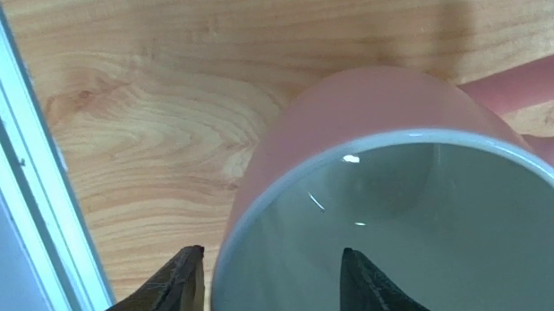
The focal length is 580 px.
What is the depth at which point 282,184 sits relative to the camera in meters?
0.108

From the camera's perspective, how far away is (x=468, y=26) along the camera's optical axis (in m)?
0.197

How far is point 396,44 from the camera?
201mm

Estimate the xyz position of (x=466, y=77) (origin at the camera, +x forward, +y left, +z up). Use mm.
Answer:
(203, -65, 27)

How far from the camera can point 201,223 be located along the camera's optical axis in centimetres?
23.0

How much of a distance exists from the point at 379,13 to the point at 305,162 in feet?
0.348

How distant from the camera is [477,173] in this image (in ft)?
0.573

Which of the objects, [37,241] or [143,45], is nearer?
[143,45]

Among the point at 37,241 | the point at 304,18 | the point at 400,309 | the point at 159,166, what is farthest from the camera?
the point at 37,241

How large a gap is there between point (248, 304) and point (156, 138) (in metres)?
0.100

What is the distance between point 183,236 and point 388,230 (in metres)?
0.082

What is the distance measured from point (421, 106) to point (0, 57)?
17.1 centimetres

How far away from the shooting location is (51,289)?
0.267m

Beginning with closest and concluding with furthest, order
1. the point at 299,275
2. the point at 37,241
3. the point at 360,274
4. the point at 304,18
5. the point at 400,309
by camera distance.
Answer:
the point at 400,309
the point at 360,274
the point at 299,275
the point at 304,18
the point at 37,241

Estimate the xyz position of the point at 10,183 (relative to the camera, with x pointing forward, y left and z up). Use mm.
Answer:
(253, 117, -13)

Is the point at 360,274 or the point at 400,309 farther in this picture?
the point at 360,274

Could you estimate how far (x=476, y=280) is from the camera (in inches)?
6.35

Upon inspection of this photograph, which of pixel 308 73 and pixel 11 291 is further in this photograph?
pixel 11 291

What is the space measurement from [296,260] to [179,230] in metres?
0.070

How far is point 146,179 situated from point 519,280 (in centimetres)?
13.9

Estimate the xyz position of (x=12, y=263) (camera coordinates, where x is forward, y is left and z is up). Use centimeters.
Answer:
(26.9, 12.5, -5.1)

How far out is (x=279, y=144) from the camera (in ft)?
0.425

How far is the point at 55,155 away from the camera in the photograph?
23.1cm
